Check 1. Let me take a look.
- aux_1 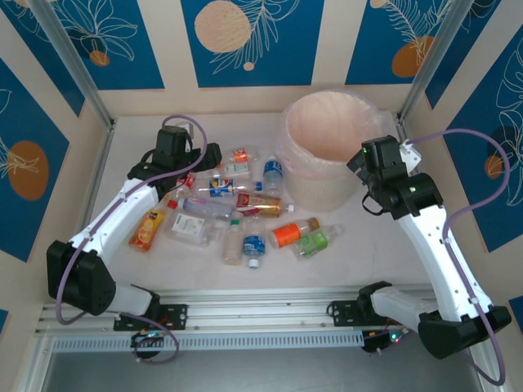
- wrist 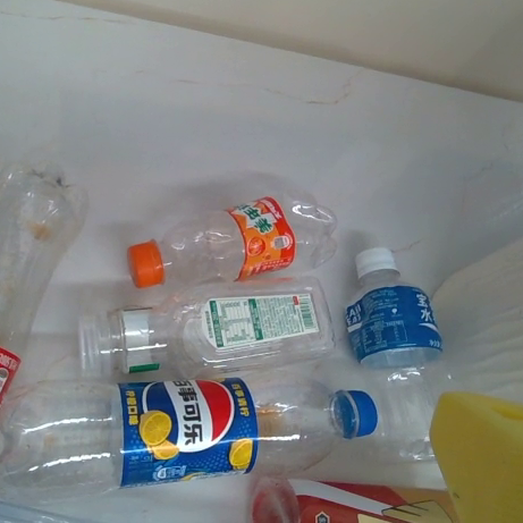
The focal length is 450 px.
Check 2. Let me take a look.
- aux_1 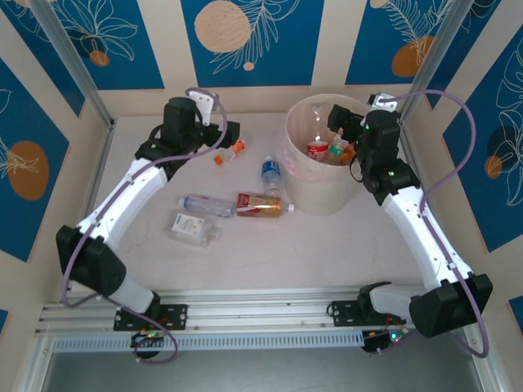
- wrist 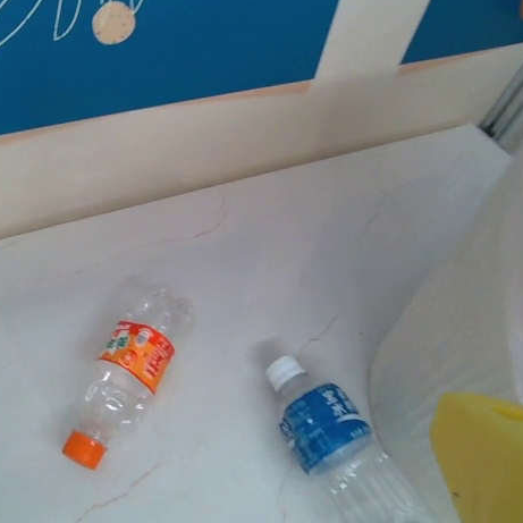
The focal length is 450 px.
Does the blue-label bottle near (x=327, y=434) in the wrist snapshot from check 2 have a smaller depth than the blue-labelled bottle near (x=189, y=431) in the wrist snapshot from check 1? no
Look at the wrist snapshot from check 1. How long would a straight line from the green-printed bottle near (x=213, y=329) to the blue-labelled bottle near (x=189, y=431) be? 6.0 cm
